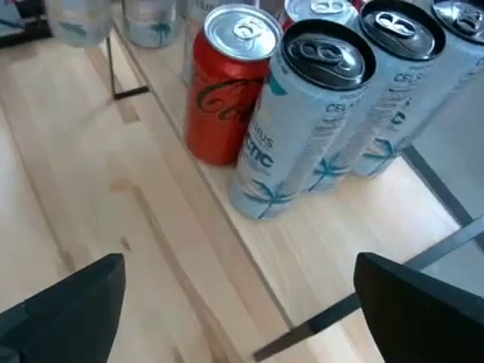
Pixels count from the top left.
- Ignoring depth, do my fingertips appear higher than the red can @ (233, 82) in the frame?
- no
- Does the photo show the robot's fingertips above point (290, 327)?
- yes
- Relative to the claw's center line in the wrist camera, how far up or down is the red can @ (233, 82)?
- 0.045 m up
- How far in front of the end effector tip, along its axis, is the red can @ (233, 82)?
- 0.170 m
